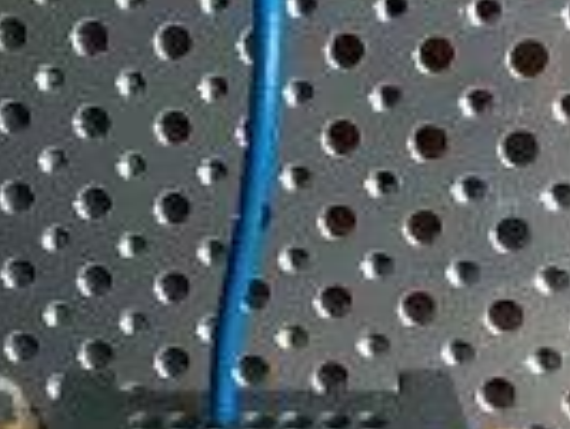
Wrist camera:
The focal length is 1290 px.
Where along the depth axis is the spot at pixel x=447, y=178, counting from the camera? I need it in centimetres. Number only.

29.6

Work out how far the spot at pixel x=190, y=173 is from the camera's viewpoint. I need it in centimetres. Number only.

30.6

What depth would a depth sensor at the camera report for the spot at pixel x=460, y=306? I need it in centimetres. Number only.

30.3

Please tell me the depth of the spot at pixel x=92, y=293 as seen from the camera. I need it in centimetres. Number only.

32.0

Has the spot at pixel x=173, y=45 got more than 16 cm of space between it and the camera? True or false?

True

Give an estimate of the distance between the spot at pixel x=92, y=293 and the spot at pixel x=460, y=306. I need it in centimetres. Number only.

9.1

